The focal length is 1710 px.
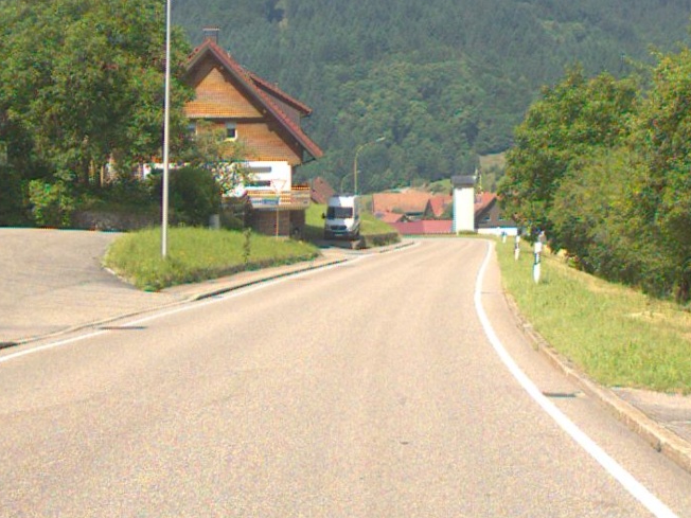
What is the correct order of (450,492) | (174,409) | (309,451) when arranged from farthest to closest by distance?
1. (174,409)
2. (309,451)
3. (450,492)

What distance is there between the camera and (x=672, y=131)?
3040 cm

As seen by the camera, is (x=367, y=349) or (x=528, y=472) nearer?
(x=528, y=472)

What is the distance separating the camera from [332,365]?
63.8ft

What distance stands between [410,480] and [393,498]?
0.78 metres

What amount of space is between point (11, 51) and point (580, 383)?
64.6m

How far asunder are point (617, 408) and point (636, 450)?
2549 mm

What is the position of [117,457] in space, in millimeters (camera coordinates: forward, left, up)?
(11613, 1552, -1284)

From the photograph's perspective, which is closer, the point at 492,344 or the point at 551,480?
the point at 551,480

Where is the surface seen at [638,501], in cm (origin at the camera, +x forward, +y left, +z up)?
(1021, -174, -138)

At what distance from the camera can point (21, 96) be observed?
77899mm

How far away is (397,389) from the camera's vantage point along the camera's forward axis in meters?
16.9

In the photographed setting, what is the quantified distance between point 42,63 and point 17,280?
39.6 m

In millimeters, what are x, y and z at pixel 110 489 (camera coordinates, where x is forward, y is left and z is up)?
(10255, 1406, -1318)

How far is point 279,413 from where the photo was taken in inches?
575

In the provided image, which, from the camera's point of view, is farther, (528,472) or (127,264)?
(127,264)

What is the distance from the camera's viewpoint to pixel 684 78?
29.0m

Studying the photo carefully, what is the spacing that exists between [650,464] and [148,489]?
3600 mm

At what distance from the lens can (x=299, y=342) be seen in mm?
23613

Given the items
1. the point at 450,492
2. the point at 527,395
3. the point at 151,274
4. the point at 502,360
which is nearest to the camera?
the point at 450,492

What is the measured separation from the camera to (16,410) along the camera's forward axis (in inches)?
575

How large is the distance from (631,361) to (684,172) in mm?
12083

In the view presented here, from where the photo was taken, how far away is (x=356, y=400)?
15693 mm
